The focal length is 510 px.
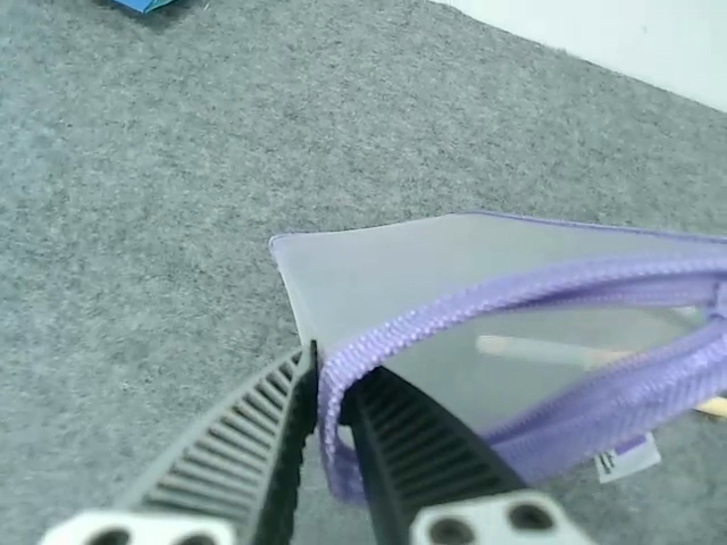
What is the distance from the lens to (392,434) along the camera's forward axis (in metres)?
0.100

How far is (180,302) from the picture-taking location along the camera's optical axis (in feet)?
0.926

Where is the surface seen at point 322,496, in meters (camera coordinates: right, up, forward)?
(-0.019, -0.107, 0.245)

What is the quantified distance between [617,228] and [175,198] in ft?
0.938

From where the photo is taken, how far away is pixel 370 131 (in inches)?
14.61

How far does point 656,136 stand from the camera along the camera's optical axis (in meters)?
0.416

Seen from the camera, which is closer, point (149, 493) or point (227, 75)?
point (149, 493)

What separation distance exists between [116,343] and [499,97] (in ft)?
1.080

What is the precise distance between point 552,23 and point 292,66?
22.8 cm

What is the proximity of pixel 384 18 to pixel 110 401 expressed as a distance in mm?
365

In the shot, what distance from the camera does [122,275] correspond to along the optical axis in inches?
11.22

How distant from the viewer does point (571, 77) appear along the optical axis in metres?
0.437

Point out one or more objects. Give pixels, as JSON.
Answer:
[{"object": "pouch", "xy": [456, 274]}]

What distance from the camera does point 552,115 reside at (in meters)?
0.410

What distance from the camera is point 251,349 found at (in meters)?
0.275

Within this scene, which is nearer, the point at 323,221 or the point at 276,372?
the point at 276,372

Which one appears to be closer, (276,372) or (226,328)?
(276,372)

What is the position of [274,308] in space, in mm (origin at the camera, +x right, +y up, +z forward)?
(-50, -21, 290)
